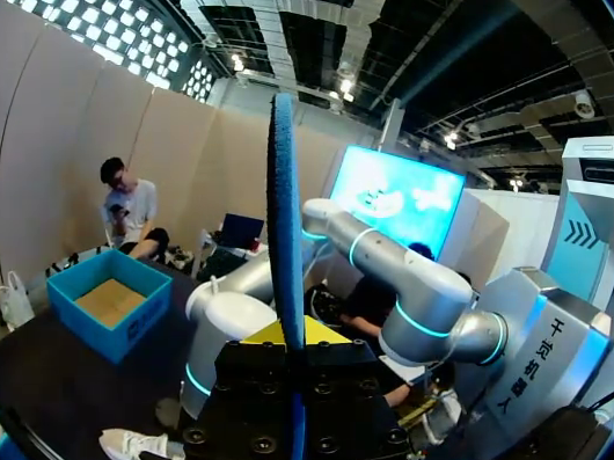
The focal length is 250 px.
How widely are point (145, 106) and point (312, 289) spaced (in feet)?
7.843

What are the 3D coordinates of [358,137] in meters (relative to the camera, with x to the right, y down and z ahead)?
(1.619, -2.864, 7.116)

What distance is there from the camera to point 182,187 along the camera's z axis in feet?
8.455

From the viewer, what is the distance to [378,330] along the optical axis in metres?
1.341

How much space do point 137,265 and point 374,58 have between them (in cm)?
599.1

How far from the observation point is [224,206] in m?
2.586

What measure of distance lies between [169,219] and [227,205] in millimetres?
757

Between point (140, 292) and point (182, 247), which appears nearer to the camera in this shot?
point (140, 292)

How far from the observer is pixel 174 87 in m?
5.058

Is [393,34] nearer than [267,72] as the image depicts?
Yes

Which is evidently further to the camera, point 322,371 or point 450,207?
point 450,207

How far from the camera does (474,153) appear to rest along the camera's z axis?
5951mm

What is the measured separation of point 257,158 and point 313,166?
1.985ft

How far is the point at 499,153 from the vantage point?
16.877 feet

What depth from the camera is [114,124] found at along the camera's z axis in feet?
5.060

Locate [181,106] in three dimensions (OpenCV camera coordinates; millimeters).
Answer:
(-1352, -1338, 2150)

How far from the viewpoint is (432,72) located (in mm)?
3432

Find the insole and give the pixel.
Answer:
(283, 231)
